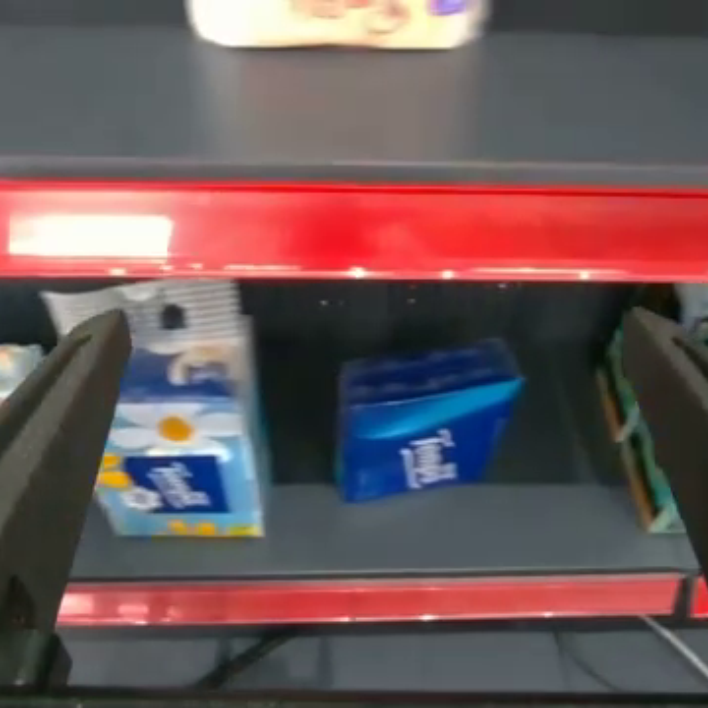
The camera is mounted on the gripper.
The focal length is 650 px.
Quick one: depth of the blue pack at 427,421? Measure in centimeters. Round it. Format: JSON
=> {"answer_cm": 54}
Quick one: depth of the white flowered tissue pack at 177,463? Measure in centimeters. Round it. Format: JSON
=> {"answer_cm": 50}
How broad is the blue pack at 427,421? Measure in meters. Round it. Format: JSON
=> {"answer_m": 0.15}
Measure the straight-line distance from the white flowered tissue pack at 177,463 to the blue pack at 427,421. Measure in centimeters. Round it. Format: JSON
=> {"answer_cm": 20}
